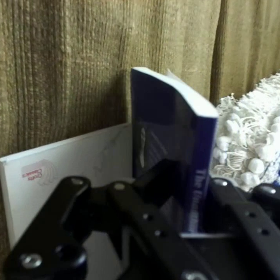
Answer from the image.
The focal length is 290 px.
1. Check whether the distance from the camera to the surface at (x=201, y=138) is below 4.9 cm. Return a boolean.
false
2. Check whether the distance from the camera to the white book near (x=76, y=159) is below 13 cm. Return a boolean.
false
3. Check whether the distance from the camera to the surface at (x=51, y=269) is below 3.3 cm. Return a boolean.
false
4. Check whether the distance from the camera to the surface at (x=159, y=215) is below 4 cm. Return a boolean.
false
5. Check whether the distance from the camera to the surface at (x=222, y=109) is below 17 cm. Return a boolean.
false
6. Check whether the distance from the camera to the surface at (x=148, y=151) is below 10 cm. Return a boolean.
false
